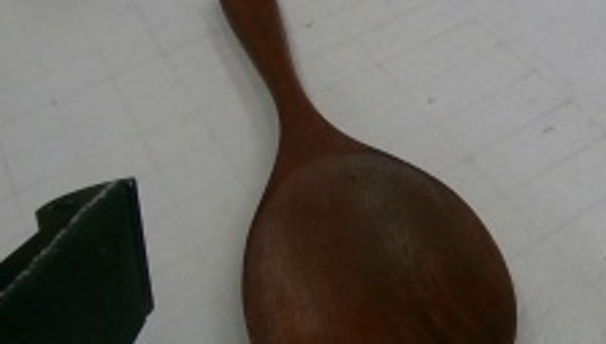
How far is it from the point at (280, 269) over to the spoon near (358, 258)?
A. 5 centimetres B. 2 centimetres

B. 2 centimetres

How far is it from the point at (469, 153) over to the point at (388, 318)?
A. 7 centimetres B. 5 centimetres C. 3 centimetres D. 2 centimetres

A. 7 centimetres

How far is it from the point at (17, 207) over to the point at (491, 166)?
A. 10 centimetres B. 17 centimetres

B. 17 centimetres

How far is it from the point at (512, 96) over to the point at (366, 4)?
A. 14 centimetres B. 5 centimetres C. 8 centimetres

C. 8 centimetres

